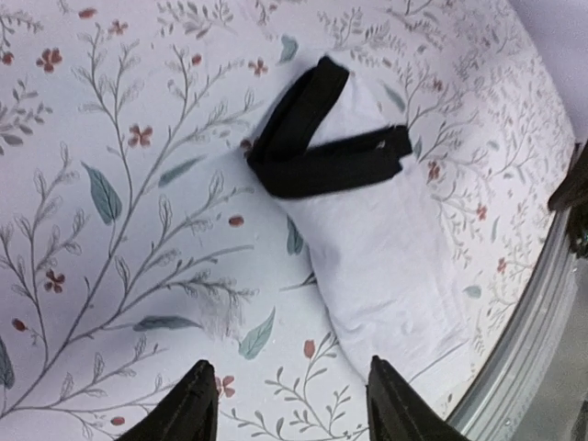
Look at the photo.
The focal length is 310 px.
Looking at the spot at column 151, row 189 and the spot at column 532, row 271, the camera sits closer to the spot at column 151, row 189.
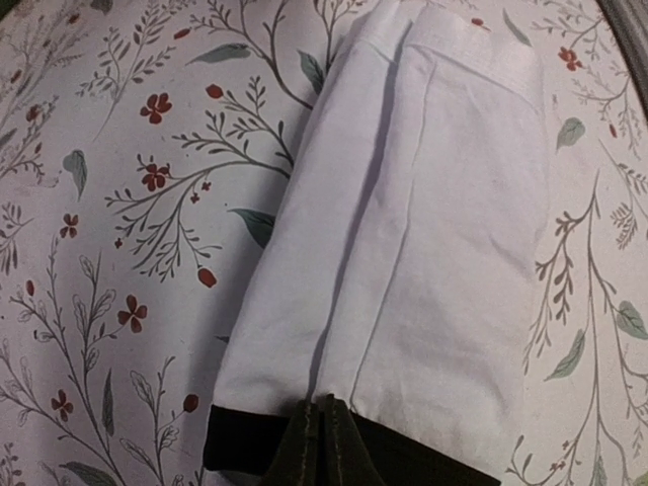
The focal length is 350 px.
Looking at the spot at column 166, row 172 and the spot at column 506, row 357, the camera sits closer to the spot at column 506, row 357.
